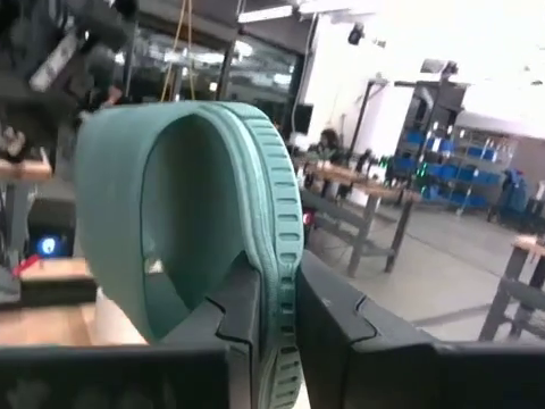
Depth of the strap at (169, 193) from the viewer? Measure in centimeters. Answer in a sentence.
In camera coordinates, the strap at (169, 193) has a depth of 15 centimetres.
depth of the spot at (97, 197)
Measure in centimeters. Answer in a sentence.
In this image, the depth of the spot at (97, 197) is roughly 13 centimetres.
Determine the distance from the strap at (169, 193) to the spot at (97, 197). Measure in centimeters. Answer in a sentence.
The strap at (169, 193) and the spot at (97, 197) are 3 centimetres apart.
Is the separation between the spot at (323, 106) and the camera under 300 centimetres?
No.
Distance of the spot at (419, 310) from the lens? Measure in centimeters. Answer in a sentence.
The spot at (419, 310) has a depth from the camera of 303 centimetres.
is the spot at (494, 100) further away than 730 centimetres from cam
No.
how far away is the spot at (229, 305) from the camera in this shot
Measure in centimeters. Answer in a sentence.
The z-distance from the camera to the spot at (229, 305) is 7 centimetres.
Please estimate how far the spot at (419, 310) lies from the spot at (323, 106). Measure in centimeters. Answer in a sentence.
The actual distance between the spot at (419, 310) and the spot at (323, 106) is close to 331 centimetres.
